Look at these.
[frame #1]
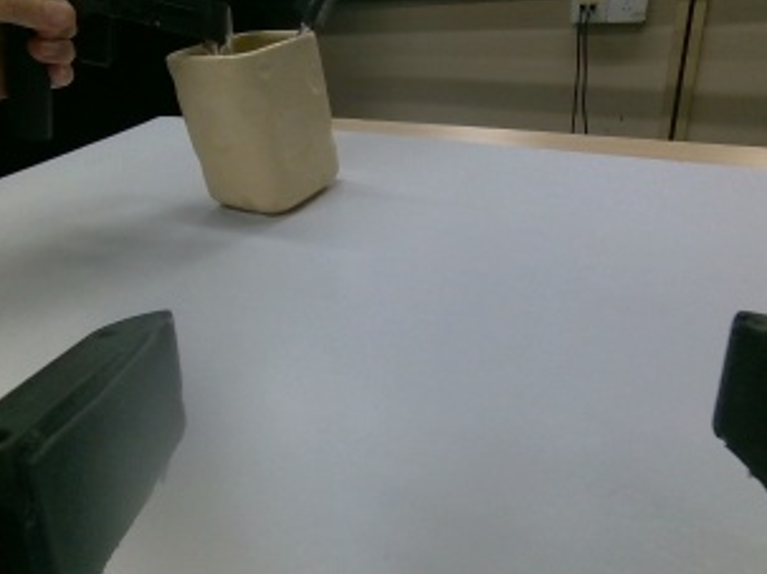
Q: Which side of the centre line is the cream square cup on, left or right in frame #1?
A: Left
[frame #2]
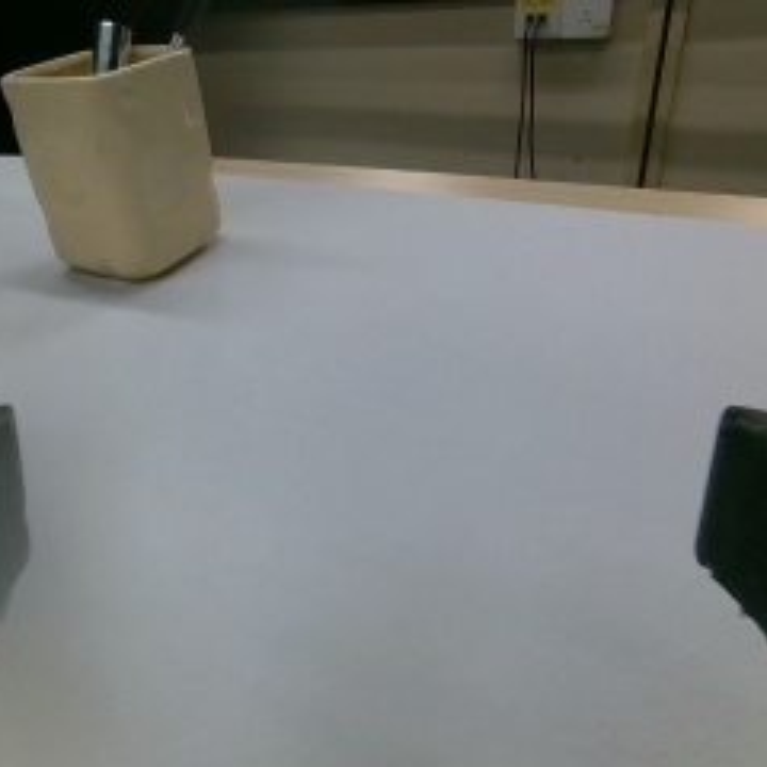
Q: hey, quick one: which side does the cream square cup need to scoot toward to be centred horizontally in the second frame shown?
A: Right
